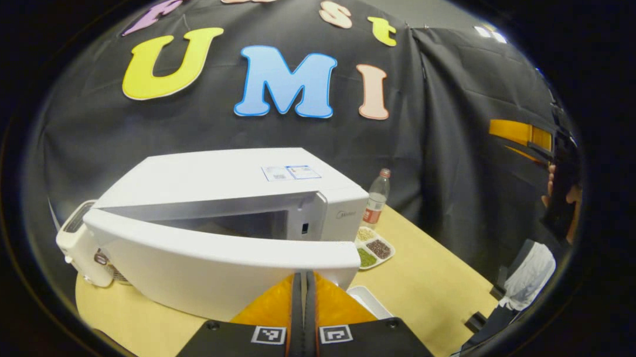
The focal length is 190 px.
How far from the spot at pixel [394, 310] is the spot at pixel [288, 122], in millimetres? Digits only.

701

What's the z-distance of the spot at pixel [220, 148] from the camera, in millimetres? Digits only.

540

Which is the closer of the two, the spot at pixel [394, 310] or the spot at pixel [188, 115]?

spot at pixel [394, 310]

